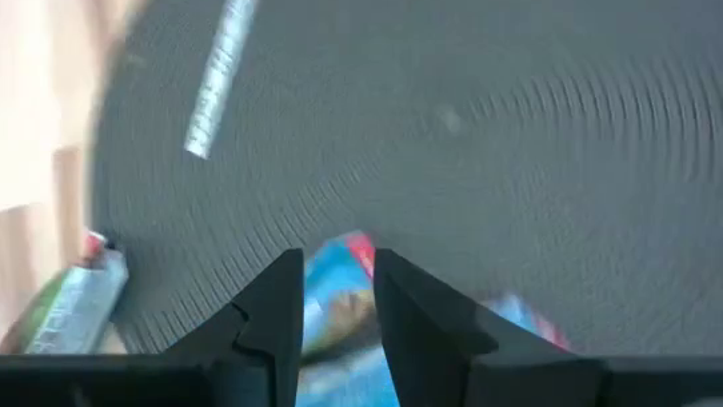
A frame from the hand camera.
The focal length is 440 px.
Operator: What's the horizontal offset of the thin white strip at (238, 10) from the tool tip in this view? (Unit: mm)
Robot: left: 45
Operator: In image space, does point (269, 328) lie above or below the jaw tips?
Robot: below
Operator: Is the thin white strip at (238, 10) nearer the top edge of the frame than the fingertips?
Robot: yes
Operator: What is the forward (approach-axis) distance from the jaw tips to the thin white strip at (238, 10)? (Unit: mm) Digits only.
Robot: 175
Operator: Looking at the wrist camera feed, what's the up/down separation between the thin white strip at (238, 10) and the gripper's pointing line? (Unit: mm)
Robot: up: 65
